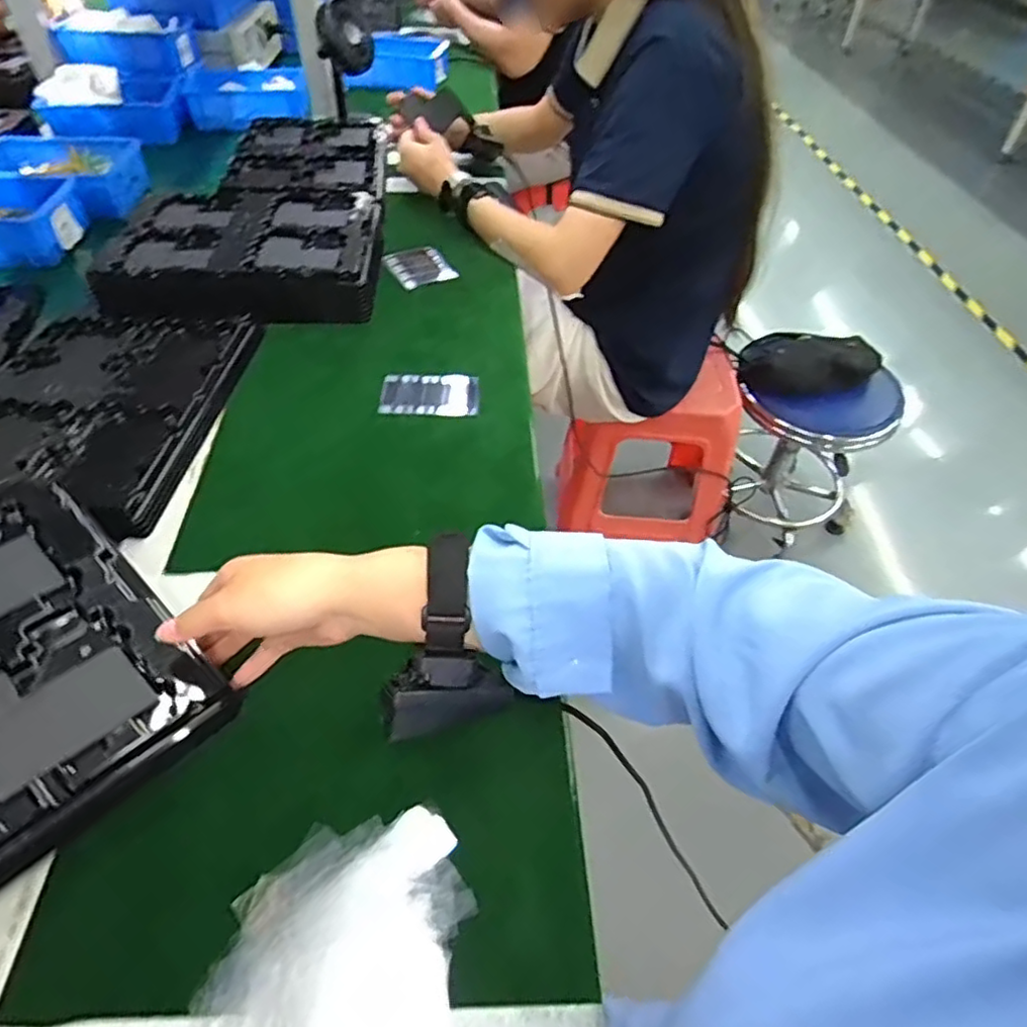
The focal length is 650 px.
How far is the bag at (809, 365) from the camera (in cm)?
126.4
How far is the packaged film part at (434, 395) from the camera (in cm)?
66.0
